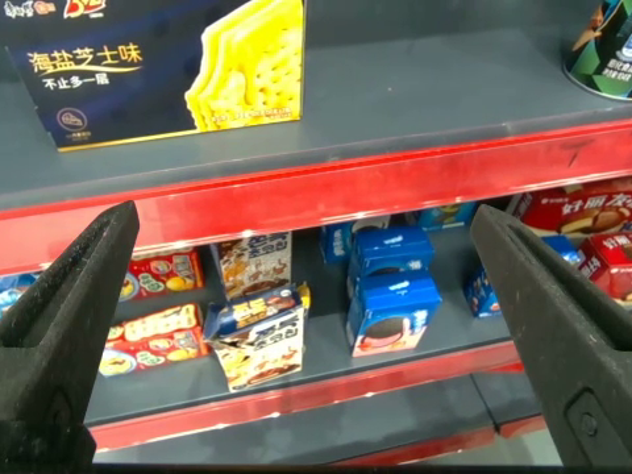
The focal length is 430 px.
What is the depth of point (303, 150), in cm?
27.3
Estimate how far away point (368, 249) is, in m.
0.56
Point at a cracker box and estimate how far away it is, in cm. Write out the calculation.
Pixel: (144, 70)
Edges: (20, 75), (302, 75)
Apparent size = 302 − 20 = 282 px
Actual size ≈ 16.1 cm
Depth = focal length × actual size ÷ apparent size = 430 × 16.1 ÷ 282 = 24.5 cm
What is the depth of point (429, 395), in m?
0.95
